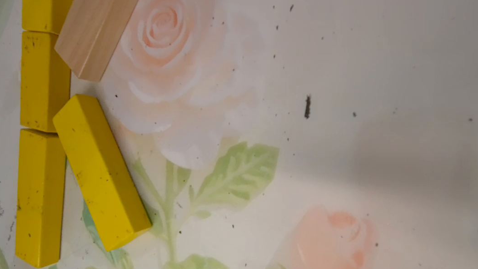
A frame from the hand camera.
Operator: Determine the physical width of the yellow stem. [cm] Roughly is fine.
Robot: 3 cm
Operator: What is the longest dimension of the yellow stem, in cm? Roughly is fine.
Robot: 9 cm
